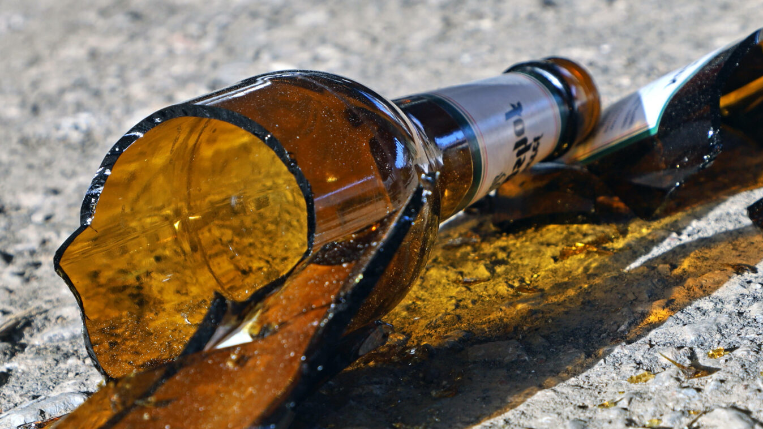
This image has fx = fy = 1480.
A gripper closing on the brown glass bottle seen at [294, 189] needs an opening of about 5.6 centimeters.
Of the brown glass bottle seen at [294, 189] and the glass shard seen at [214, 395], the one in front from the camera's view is the glass shard.
